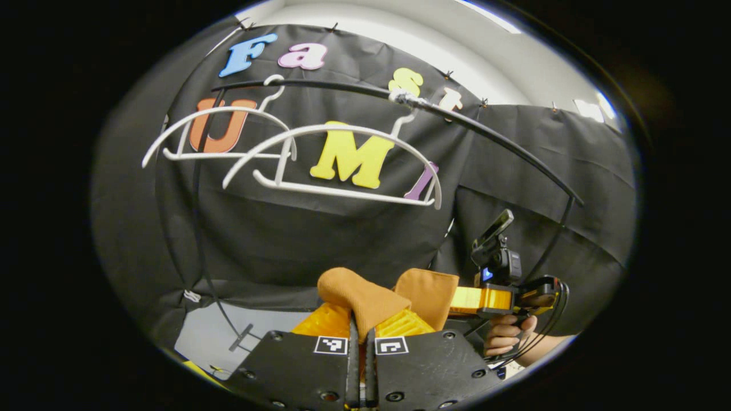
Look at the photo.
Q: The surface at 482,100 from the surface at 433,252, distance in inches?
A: Around 48.0 inches, point to point.
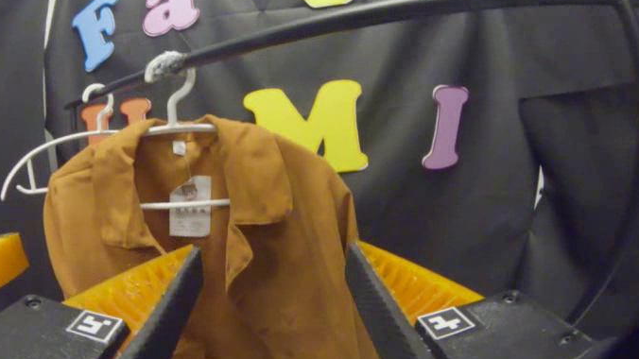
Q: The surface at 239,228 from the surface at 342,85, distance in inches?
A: Around 25.8 inches, point to point.
